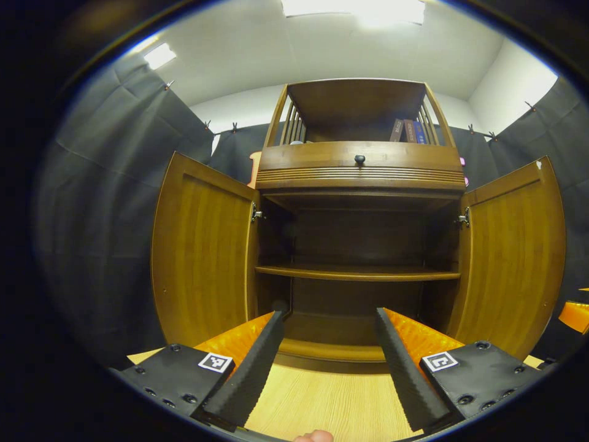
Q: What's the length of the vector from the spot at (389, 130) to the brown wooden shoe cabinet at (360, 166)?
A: 21.6 inches
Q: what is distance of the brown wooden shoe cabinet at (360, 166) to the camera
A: 17.6 inches
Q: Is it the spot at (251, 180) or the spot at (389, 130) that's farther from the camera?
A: The spot at (251, 180)
